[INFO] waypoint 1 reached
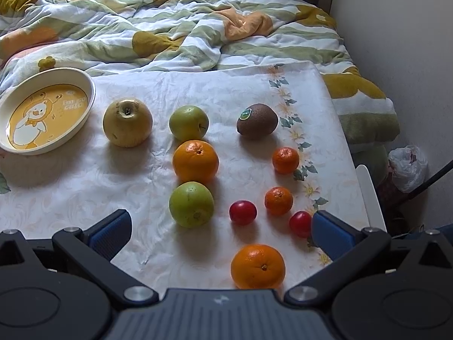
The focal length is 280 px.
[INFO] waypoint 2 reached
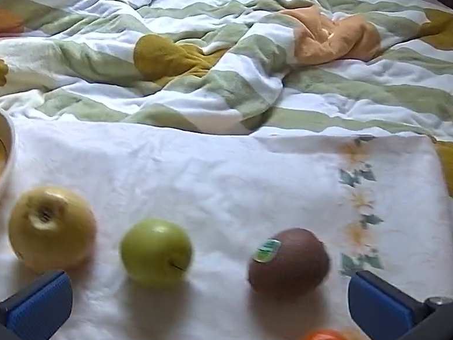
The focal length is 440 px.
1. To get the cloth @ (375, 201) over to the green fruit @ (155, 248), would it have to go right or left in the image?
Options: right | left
left
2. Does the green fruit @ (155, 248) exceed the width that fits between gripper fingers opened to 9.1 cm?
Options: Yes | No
No
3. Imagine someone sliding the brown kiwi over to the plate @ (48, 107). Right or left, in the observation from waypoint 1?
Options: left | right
left
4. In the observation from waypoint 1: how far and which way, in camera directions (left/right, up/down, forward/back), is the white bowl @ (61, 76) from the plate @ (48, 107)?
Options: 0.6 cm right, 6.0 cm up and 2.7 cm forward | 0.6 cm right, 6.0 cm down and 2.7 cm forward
0.6 cm right, 6.0 cm up and 2.7 cm forward
